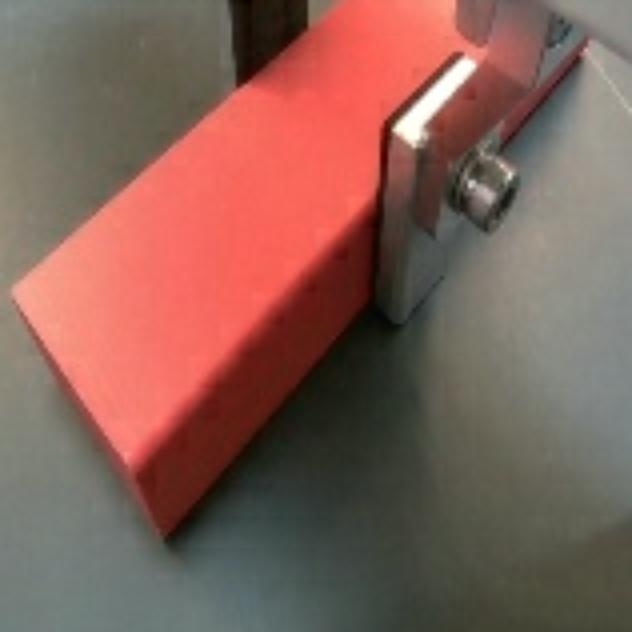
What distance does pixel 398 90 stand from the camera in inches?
5.09

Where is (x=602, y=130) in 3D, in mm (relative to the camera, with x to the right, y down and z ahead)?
(74, -36, 163)

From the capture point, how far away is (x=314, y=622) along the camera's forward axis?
0.363 ft

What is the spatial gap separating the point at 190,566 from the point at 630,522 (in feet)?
0.259

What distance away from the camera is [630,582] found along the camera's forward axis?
94 millimetres

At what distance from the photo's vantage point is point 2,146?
6.56 inches

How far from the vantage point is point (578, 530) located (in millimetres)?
117

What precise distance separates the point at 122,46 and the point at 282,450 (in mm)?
111

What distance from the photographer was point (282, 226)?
11.5 centimetres

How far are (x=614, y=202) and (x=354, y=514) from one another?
0.288 ft

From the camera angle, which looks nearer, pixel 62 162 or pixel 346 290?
pixel 346 290

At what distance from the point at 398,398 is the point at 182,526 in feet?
0.156

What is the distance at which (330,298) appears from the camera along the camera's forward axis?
12.1 cm

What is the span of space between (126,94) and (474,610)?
0.136 m

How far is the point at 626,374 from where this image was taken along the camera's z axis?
0.431ft

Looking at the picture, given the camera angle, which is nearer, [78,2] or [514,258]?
[514,258]

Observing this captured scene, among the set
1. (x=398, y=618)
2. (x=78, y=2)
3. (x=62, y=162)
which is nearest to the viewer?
(x=398, y=618)

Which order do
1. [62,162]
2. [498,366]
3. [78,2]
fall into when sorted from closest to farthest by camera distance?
[498,366] < [62,162] < [78,2]

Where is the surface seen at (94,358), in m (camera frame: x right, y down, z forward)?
(-0.038, 0.005, 0.105)

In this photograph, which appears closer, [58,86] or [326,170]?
[326,170]

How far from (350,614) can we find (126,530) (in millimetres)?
44

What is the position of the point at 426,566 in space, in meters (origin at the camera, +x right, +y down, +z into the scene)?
(0.020, 0.035, 0.115)

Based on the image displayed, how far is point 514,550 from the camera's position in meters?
0.116
